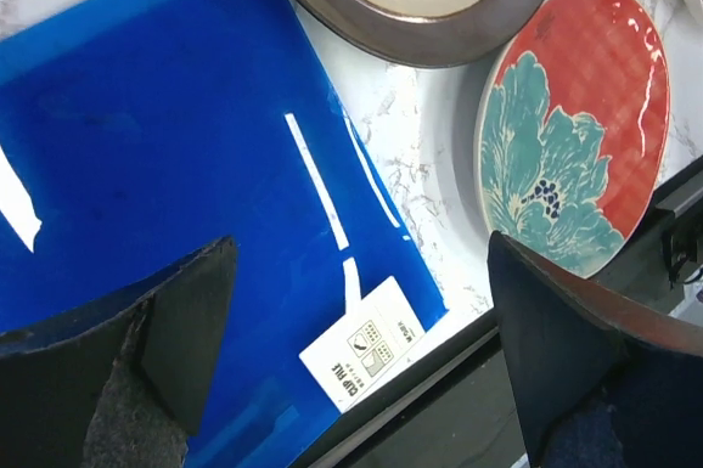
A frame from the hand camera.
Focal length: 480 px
> Tapping the blue folder located at 152,134 on its right edge sends it which way, toward the centre or away from the centre of the image?
away from the centre
> Would the blue folder located at 152,134 appear on the right or left if this photo were shown mirrored?
right
> Poking the red-orange plate located at 577,122 so it moves toward the image's vertical centre line: right or left side?
right
> To slide the red-orange plate located at 577,122 away from the centre of the photo, which side of it should you push on, right or left?
left
